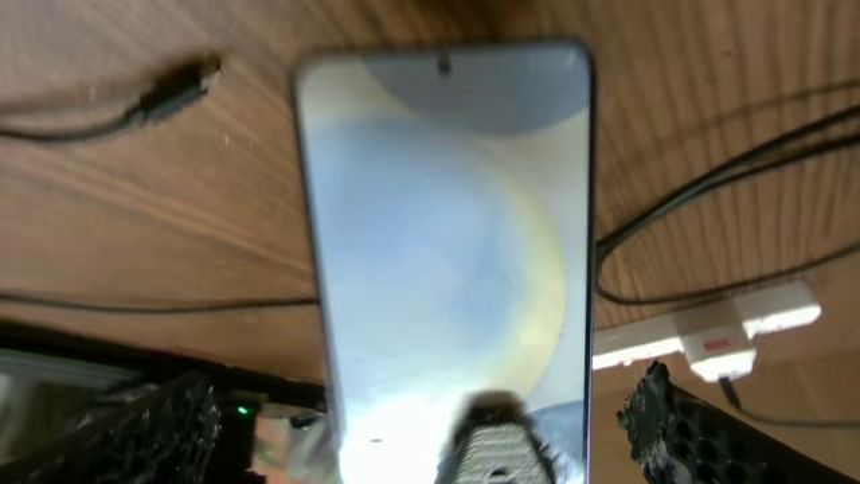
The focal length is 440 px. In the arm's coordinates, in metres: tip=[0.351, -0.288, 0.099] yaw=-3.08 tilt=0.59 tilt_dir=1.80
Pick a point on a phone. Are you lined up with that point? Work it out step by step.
Phone: pixel (446, 133)
Going straight down, the gripper lands at: (414, 271)
Offset right in the picture ≈ 0.010 m
Offset up in the picture ≈ 0.022 m
Picture right, in the arm's axes = (cos(yaw), sin(yaw)) = (cos(-3.08), sin(-3.08)) = (-0.998, -0.062)
Picture up, in the arm's axes = (-sin(yaw), cos(yaw)) = (0.062, -0.998)
Move = offset right × picture right + offset up × picture up = 0.010 × (-0.998, -0.062) + 0.022 × (0.062, -0.998) = (-0.009, -0.023) m
New position = tip + move = (0.351, -0.288) + (-0.009, -0.023) = (0.342, -0.311) m
Distance to move = √((-0.009)² + (-0.023)²) = 0.025 m
Lined up (within 0.02 m)? 0.025 ≥ 0.02, so no
